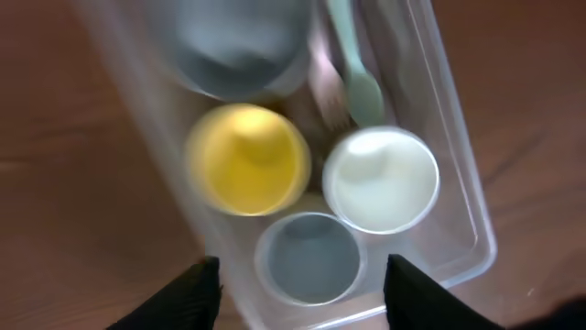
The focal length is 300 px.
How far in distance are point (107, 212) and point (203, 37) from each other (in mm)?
211

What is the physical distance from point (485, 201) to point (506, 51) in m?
0.151

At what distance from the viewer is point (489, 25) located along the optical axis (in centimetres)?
28.2

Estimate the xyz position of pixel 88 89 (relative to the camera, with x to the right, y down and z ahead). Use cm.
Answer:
(-20.7, -7.6, 29.4)

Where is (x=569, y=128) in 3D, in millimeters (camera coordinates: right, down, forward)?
(278, -38, 299)

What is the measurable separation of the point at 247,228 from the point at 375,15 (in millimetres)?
249

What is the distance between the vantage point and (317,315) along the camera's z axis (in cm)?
33.7

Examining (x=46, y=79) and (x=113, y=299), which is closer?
(x=46, y=79)

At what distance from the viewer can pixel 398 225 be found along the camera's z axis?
0.236 meters

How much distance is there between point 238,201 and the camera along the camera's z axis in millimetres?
230

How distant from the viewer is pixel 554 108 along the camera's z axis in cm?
29.6

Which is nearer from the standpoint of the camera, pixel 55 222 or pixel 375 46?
pixel 375 46

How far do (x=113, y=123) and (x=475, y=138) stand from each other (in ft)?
1.213

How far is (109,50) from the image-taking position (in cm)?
28.7

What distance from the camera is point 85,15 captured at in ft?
0.921

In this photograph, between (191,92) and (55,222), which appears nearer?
(191,92)

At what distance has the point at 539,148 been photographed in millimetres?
303
